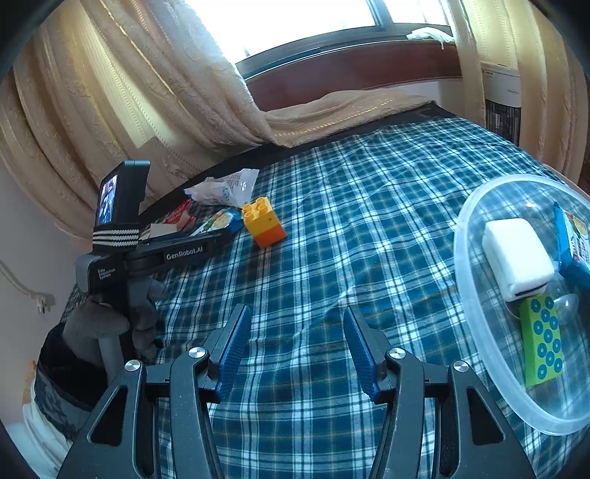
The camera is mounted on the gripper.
Q: Someone wants to drag the blue plaid cloth @ (367, 208) to the yellow brick @ (259, 215). Do they drag it right or left in the picture?
A: left
Q: Is the yellow brick @ (259, 215) over 0.5 inches across?
A: yes
